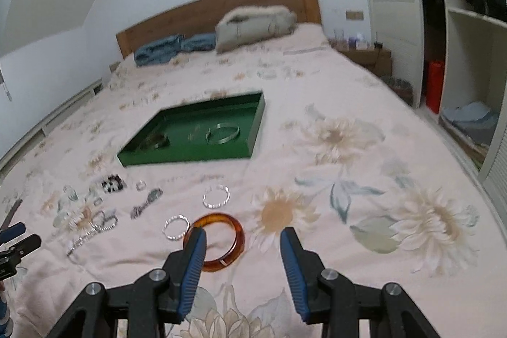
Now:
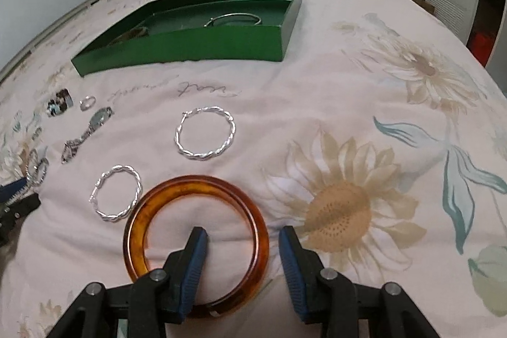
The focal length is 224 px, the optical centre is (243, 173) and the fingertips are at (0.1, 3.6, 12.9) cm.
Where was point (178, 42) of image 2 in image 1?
[194, 151]
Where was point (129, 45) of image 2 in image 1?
[161, 151]
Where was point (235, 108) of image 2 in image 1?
[229, 185]
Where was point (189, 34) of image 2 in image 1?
[199, 146]
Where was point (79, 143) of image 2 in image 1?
[143, 208]
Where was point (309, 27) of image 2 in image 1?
[268, 128]
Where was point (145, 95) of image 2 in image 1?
[182, 182]
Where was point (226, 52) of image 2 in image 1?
[221, 155]
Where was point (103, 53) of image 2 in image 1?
[141, 153]
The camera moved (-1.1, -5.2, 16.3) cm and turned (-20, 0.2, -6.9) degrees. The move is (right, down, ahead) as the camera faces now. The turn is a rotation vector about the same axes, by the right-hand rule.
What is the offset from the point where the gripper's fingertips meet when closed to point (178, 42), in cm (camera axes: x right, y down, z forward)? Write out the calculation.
Match in image 1: (194, 151)
Lens distortion: too large to triangulate
Estimated depth: about 17.8 cm
Right of the camera: about -6.1 cm
Down from the camera: about -12.4 cm
Offset = (right, down, depth) - fingertips = (-6.1, -12.4, 17.8) - (0.1, 3.6, 12.9) = (-6.2, -16.0, 4.9) cm
Between the fingers? no
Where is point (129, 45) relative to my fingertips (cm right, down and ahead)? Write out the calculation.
Match in image 1: (161, 151)
Lens distortion: too large to triangulate
Estimated depth: about 19.0 cm
Right of the camera: about -12.4 cm
Down from the camera: about -13.9 cm
Offset = (right, down, depth) - fingertips = (-12.4, -13.9, 19.0) - (0.1, 3.6, 12.9) = (-12.5, -17.5, 6.1) cm
Between the fingers? no
